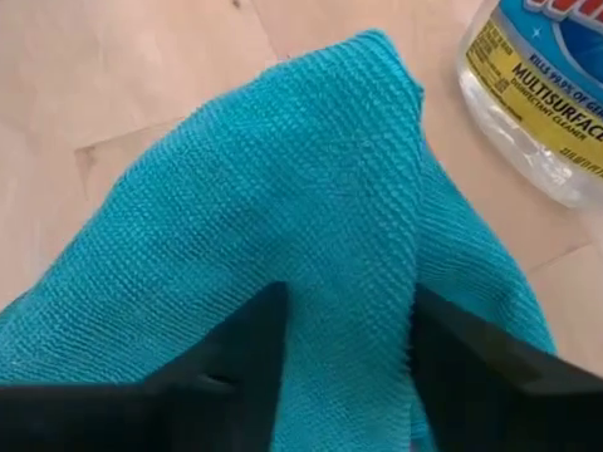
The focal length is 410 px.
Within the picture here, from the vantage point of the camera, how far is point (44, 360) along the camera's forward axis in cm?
10.9

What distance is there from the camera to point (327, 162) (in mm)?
97

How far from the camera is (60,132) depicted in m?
0.162

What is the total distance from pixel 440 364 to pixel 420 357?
0.010 metres

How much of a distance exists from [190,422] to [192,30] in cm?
18.0

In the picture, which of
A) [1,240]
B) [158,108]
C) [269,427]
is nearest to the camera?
[269,427]

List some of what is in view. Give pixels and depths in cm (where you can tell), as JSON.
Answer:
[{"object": "clear spray bottle", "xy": [589, 93]}, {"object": "teal cloth", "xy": [318, 200], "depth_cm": 9.8}]

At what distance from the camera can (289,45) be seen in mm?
184

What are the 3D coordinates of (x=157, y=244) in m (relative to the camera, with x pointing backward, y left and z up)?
(-0.105, 0.037, -0.005)

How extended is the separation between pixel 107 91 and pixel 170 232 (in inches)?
3.87

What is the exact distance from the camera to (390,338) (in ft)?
0.310

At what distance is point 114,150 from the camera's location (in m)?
0.163

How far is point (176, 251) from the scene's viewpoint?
0.105 meters

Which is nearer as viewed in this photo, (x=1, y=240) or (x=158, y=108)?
(x=1, y=240)

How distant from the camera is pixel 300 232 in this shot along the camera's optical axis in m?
0.101

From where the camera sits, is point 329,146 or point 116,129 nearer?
point 329,146

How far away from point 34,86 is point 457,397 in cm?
18.8

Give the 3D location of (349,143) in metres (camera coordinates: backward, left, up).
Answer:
(-0.094, -0.011, 0.019)
